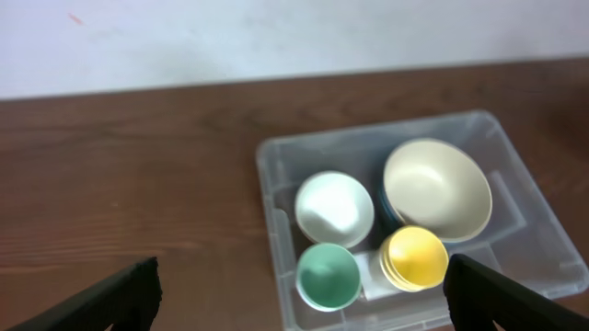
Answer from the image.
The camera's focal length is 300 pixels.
Still short of the teal cup at (328,271) after the jaws advance 10 cm straight ahead?
Answer: Yes.
In the gripper frame, what is the left/right and up/down move toward the teal cup at (328,271)? A rough figure will do.
Answer: Move 4 cm right and 22 cm down.
Is the gripper to the left of the yellow cup at (414,254) in the image?
Answer: Yes.
If the gripper moves 30 cm in the direction it points, is it still short of the yellow cup at (414,254), or not?
Answer: No.
